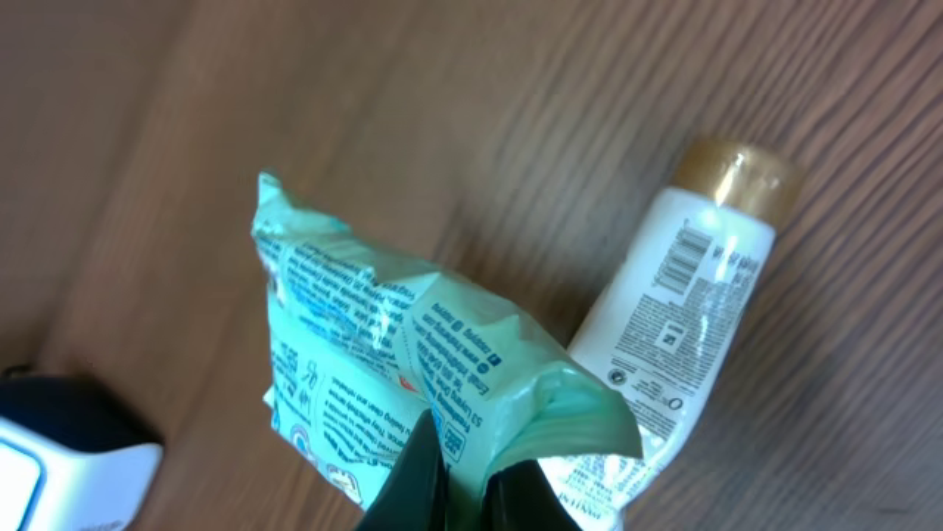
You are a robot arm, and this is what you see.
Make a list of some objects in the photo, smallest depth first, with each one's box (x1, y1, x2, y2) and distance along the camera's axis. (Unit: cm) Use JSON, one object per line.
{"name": "white tube", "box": [541, 140, 799, 530], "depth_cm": 19.9}
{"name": "white and black device", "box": [0, 378, 162, 531], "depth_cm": 30.5}

